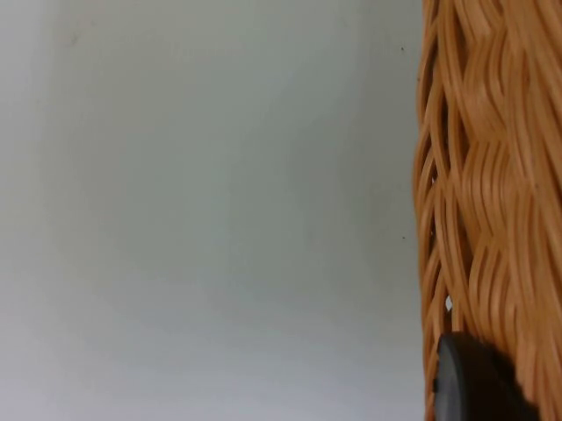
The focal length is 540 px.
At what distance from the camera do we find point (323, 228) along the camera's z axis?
30.5cm

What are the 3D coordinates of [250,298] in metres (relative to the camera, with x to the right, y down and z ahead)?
(-0.018, 0.041, 0.284)

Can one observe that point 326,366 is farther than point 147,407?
Yes

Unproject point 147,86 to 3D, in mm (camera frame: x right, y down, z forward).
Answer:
(-71, -69, 278)

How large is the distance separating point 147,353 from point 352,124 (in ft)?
0.566

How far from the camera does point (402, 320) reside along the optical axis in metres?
0.316

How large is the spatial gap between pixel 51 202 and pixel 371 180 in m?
0.175

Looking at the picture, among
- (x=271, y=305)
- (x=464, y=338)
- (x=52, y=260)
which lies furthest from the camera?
(x=271, y=305)

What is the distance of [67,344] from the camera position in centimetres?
24.8

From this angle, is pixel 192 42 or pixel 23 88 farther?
pixel 192 42

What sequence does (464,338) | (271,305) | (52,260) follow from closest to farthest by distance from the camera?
(464,338) → (52,260) → (271,305)

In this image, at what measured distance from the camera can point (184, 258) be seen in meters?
0.273

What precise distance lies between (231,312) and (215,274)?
0.022 m

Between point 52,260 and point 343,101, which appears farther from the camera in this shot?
point 343,101

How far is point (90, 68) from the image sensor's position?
10.59 inches

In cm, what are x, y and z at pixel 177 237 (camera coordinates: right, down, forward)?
(-5.4, 0.9, 27.3)

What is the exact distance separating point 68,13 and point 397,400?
27.0 centimetres

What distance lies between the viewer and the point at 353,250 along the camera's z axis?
310mm

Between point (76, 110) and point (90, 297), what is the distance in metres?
0.091

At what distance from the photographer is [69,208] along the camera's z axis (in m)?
0.256

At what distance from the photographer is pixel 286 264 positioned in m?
0.294

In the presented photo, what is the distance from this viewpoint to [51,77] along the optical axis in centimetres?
26.1

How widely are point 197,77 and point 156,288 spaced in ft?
0.373
